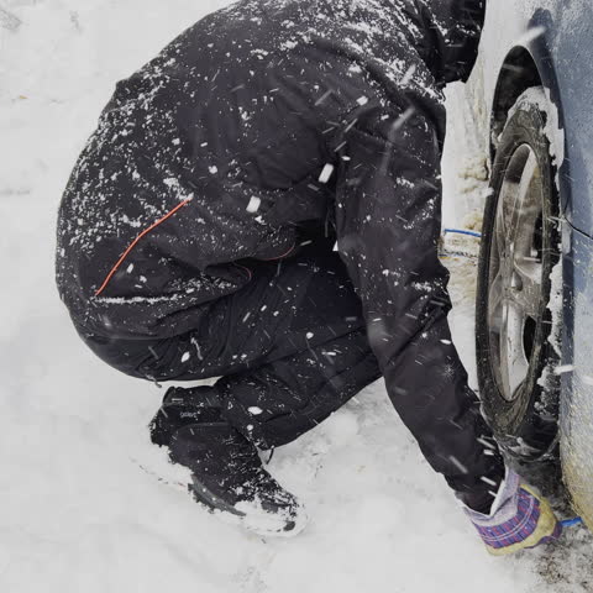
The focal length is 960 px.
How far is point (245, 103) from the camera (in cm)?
139.0
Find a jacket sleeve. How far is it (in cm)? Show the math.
Position in the image: (410, 285)
Endpoints: (370, 104), (458, 493)
Size in pixels = √((458 - 370)² + (493 - 104)²) = 399 px
Actual size ≈ 57.9 cm
Distance = focal length · actual size / size in pixels = 960 · 57.9 / 399 = 139.3 cm
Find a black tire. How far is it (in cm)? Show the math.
Position in the image: (531, 395)
Endpoints: (520, 458), (528, 92)
Size in pixels = √((528 - 520)² + (458 - 92)²) = 366 px
Actual size ≈ 57.5 cm
Distance = focal length · actual size / size in pixels = 960 · 57.5 / 366 = 150.8 cm
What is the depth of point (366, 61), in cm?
137.7
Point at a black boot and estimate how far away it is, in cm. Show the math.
Position in the image: (235, 478)
Endpoints: (178, 429), (297, 533)
Size in pixels = √((297 - 178)² + (533 - 429)²) = 158 px
Actual size ≈ 28.0 cm
Distance = focal length · actual size / size in pixels = 960 · 28.0 / 158 = 170.1 cm
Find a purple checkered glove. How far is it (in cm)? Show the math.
Position in the image: (515, 519)
Endpoints: (475, 528), (551, 510)
Size in pixels = √((551 - 475)² + (528 - 510)²) = 78 px
Actual size ≈ 12.4 cm
Distance = focal length · actual size / size in pixels = 960 · 12.4 / 78 = 152.6 cm
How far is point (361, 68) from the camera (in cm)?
137.8
